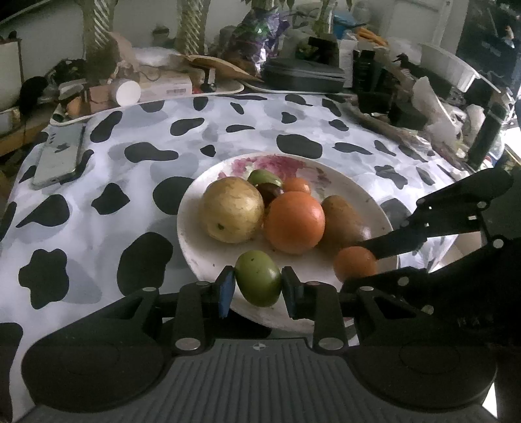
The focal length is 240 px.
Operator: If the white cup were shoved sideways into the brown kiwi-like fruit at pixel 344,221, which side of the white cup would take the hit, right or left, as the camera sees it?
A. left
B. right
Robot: B
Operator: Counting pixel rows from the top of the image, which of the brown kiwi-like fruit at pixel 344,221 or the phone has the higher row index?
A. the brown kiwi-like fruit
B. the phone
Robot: A
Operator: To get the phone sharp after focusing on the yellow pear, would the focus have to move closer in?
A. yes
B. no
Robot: B
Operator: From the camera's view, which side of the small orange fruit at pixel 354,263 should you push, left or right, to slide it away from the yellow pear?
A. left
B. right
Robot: A
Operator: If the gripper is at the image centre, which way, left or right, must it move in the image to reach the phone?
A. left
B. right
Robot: A
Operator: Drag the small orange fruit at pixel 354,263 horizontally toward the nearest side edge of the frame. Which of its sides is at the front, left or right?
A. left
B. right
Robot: B
